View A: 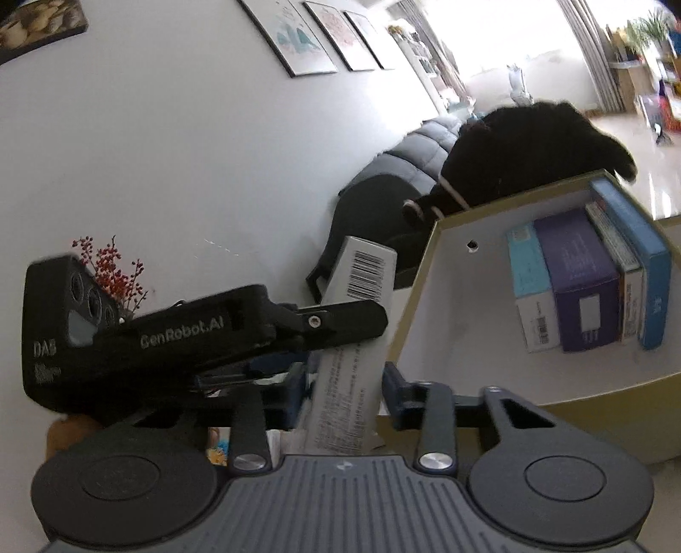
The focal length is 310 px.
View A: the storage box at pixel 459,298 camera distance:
40 cm.
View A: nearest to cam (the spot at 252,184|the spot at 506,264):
The spot at 506,264.
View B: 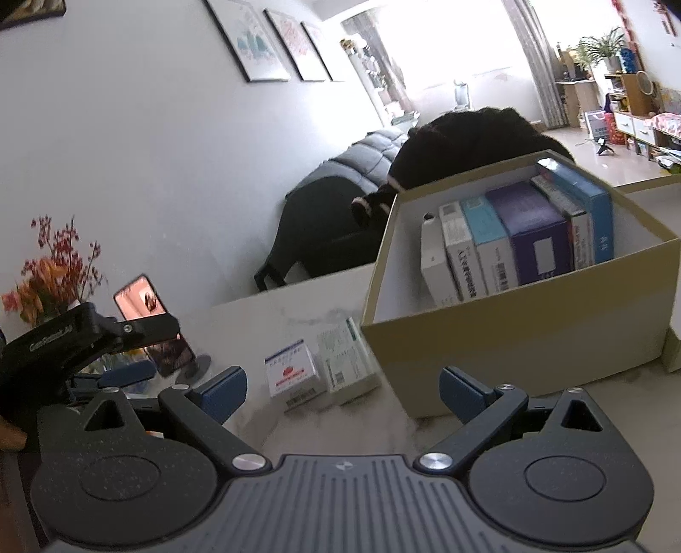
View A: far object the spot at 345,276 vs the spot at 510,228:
The spot at 510,228.
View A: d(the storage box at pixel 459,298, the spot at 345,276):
28 cm.
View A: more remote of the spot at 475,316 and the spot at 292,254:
The spot at 292,254.
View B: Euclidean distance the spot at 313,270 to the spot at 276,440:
105 cm.
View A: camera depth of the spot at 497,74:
295 cm.
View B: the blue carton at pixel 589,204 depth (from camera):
22 cm.
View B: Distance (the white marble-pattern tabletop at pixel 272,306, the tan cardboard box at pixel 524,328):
48 cm.
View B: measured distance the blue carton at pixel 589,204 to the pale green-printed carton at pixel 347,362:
29 cm.
